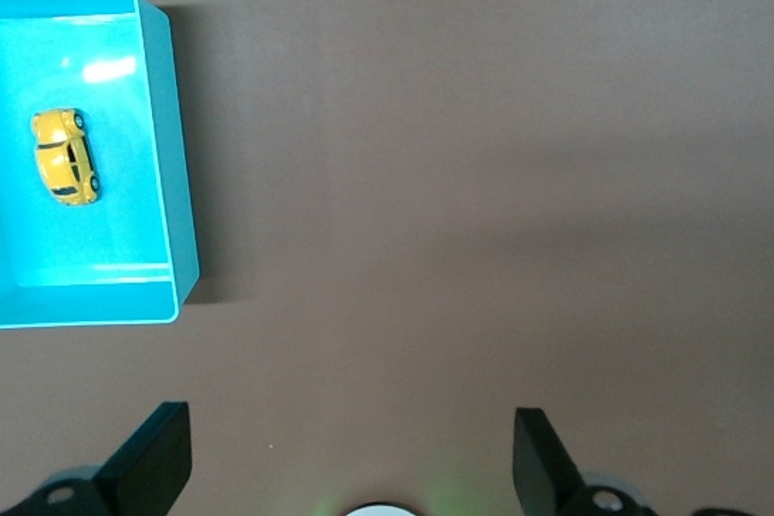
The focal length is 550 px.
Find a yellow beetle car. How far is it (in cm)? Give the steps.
Position in the image: (63, 152)
Endpoints: (53, 110), (75, 204)
Size in pixels = sqrt((75 - 53)^2 + (204 - 110)^2) = 97 px
Actual size ≈ 10.2 cm
Distance from the camera = focal length * actual size / size in pixels = 550 * 10.2 / 97 = 57.8 cm
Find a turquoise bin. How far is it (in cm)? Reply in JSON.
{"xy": [19, 259], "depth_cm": 64.3}
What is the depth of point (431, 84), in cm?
60.1
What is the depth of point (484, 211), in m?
0.64
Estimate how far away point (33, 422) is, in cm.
69.4
